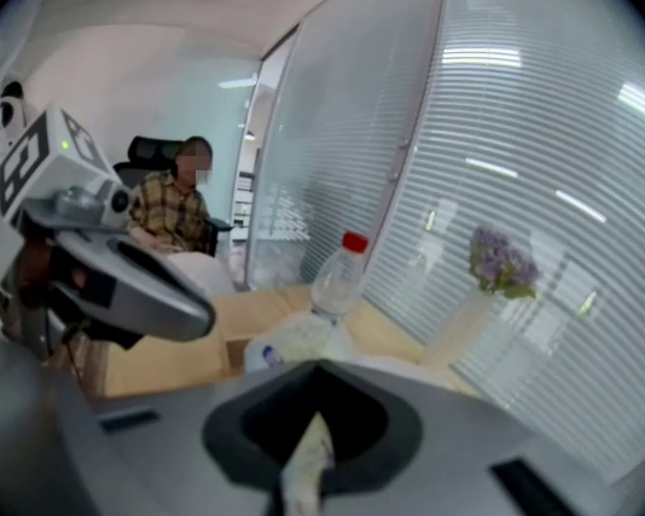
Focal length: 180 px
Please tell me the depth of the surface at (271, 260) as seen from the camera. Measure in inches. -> It's 44.5 inches away.
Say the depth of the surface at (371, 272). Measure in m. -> It's about 0.561 metres away.
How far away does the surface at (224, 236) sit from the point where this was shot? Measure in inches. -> I'd estimate 79.1 inches.
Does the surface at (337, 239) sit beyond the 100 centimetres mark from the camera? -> No.
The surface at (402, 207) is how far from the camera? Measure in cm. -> The depth is 48.4 centimetres.
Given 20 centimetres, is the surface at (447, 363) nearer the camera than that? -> No.
